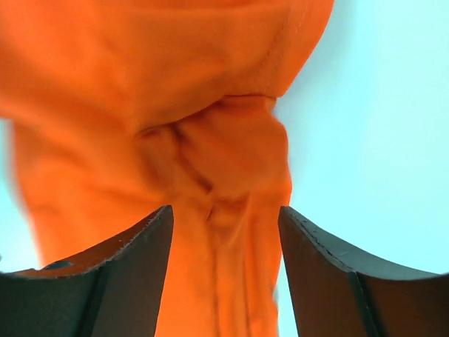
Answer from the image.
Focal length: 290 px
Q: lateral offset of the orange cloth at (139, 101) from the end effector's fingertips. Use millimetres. 46 millimetres left
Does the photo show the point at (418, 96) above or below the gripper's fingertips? above
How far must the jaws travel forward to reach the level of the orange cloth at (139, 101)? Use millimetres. 51 millimetres
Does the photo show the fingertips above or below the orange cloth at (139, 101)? below
